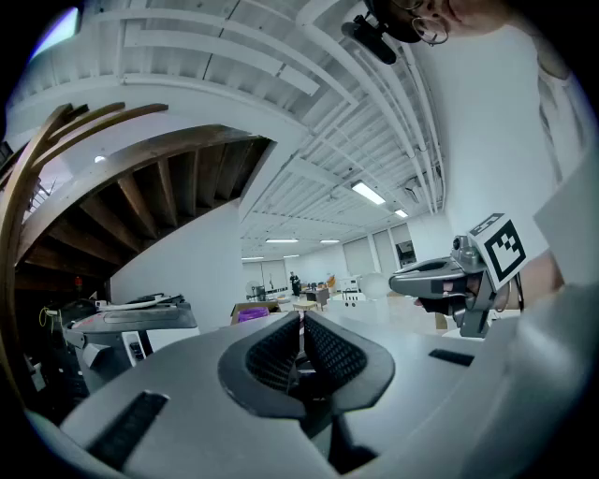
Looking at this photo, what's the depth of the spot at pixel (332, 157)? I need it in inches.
70.8 inches

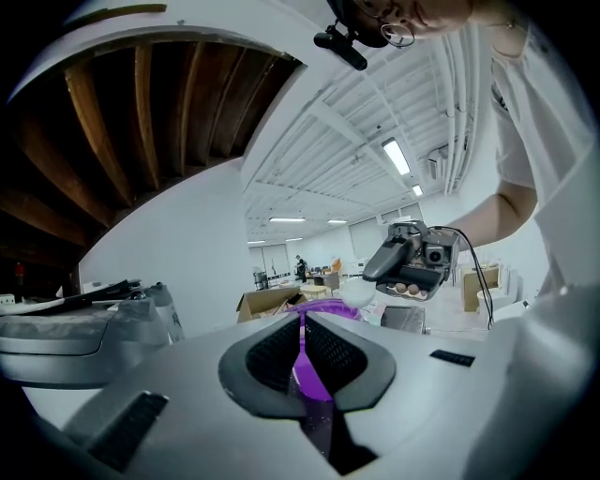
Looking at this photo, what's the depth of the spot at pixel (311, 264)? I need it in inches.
175.5 inches

